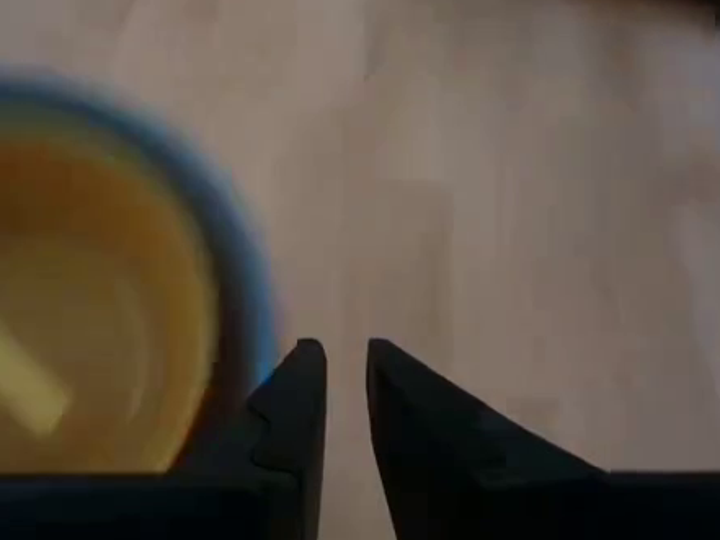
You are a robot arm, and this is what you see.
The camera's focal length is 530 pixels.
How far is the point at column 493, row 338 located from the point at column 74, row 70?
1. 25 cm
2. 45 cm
1
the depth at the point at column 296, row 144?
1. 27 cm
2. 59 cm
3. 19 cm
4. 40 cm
1
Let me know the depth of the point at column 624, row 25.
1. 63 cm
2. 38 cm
2
